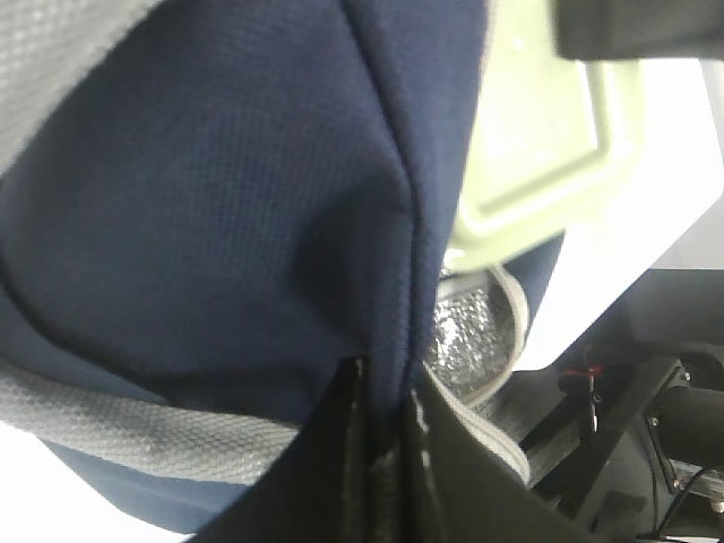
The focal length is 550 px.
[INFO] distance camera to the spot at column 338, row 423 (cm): 9
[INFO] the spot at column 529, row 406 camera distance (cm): 47
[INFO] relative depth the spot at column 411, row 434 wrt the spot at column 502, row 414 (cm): -37
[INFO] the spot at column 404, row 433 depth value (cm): 9
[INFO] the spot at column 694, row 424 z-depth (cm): 45
